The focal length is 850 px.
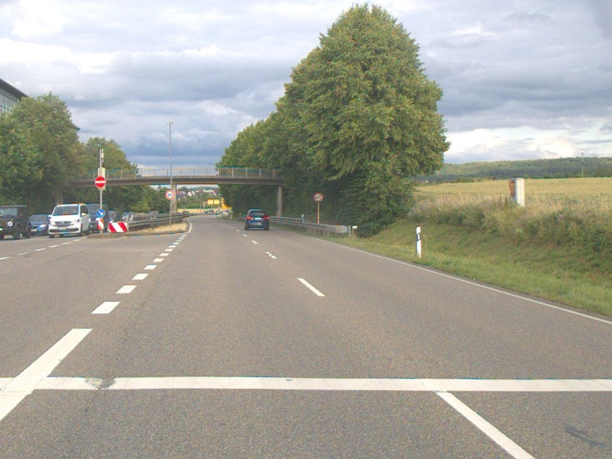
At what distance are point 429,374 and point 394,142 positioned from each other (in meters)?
43.0

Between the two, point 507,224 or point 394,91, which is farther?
point 394,91

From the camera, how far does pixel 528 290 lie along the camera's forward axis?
16.9 metres

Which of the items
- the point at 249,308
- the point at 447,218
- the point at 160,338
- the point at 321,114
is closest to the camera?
the point at 160,338

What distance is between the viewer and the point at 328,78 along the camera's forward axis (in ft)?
168

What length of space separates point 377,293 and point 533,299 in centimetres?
274

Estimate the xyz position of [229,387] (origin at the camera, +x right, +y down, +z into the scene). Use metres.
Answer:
(-0.65, 1.28, 7.29)

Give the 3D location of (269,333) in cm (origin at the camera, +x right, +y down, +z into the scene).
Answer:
(-45, 122, 1053)

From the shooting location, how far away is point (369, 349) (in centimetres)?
958

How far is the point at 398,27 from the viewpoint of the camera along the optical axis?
55219mm

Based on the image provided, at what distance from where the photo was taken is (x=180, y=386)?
288 inches

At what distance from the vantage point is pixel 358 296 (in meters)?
15.6

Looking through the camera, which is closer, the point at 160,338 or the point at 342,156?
the point at 160,338

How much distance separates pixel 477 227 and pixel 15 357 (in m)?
28.5

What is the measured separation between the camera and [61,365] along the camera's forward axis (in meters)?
8.15

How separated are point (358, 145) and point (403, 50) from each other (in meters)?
7.30

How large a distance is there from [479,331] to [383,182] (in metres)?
38.7

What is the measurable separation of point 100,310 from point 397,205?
1542 inches

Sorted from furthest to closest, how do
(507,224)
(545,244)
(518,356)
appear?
(507,224) > (545,244) > (518,356)

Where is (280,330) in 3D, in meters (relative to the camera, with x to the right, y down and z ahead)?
(-0.32, 1.23, 10.91)

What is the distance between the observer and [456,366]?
8.65 metres

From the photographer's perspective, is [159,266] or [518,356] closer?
[518,356]

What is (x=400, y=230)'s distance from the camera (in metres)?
46.7
